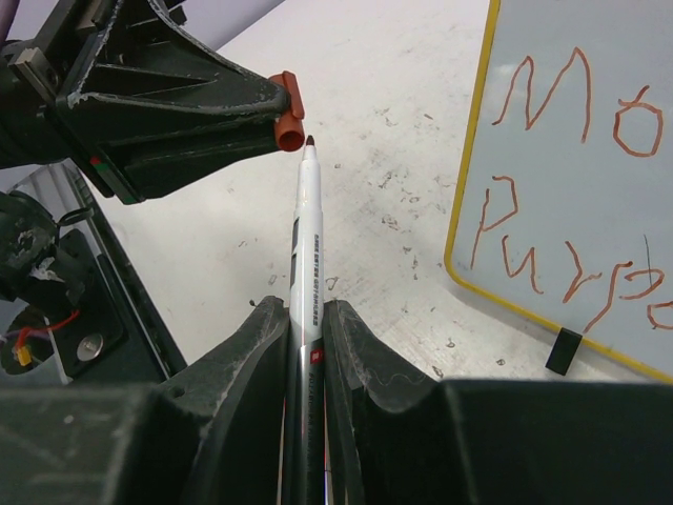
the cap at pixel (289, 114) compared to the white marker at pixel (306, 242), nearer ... the white marker
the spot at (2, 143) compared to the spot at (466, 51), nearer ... the spot at (2, 143)
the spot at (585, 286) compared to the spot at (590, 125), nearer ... the spot at (590, 125)
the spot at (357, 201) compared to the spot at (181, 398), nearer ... the spot at (181, 398)
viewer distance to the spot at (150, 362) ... 418 millimetres
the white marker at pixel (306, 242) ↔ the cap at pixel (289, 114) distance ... 58 millimetres
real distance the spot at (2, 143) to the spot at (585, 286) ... 329 millimetres
